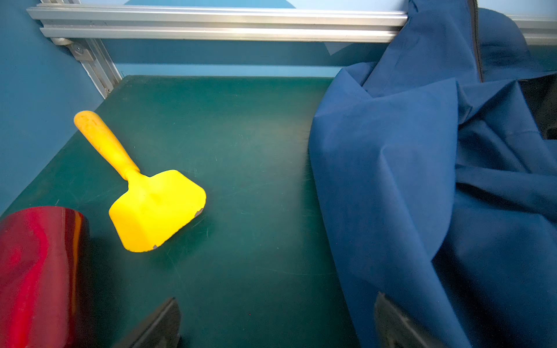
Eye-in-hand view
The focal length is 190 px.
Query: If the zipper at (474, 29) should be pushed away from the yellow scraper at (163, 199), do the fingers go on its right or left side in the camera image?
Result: Left.
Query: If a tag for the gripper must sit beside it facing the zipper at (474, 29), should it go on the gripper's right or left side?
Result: Right.
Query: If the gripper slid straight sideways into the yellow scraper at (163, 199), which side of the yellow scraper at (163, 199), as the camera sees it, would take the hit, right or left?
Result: Right.
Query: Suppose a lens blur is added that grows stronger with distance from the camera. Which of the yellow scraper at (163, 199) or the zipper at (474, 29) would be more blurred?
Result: The zipper.
